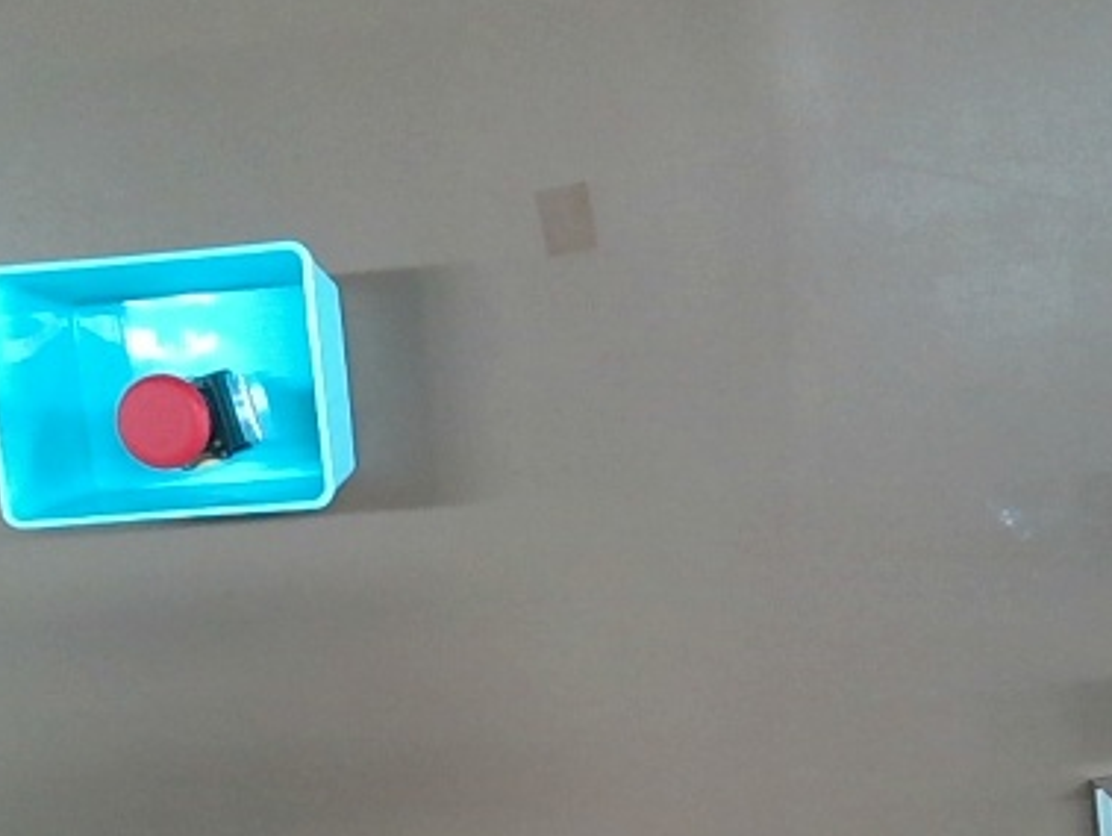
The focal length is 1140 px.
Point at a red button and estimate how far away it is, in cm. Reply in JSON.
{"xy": [160, 407], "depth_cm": 46.3}
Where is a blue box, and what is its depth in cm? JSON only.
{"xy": [69, 331], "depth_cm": 53.5}
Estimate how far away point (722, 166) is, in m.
0.51
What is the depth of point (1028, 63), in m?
0.50
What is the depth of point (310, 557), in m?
0.55
